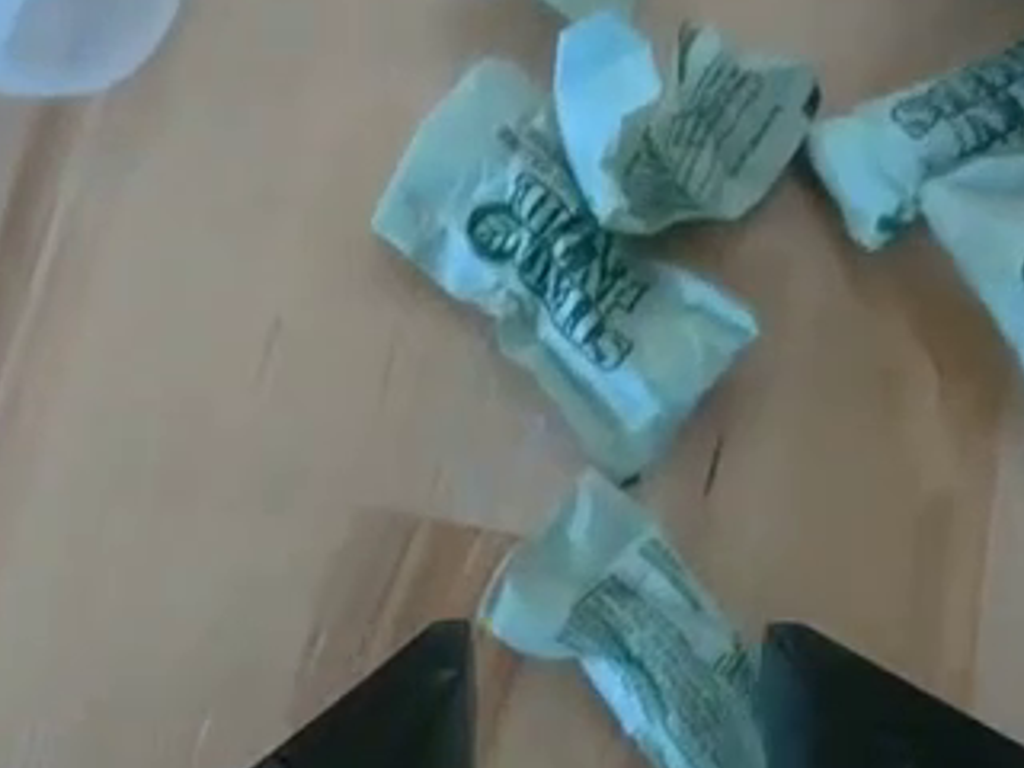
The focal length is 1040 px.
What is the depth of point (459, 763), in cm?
9.0
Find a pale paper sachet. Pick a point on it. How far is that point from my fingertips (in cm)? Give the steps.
Where the fingertips would meet: at (623, 668), depth ≈ 11.0 cm
Pale paper sachet: at (622, 331), depth ≈ 13.7 cm
Ahead = object depth - fingertip depth = 13.7 - 11.0 = 2.7 cm
Right of the fingertips ≈ 0.2 cm
Down from the fingertips ≈ -4.0 cm
Total distance = sqrt(ahead^2 + right^2 + down^2) = sqrt(2.7^2 + 0.2^2 + (-4.0)^2) = 4.8 cm
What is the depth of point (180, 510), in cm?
14.0
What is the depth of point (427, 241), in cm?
14.3
